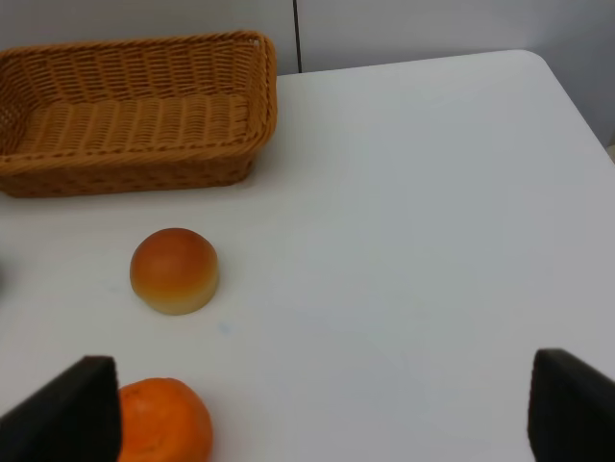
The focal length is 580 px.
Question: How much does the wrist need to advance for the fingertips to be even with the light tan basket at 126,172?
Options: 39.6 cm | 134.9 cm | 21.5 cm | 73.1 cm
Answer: 39.6 cm

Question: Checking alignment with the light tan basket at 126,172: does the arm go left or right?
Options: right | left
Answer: left

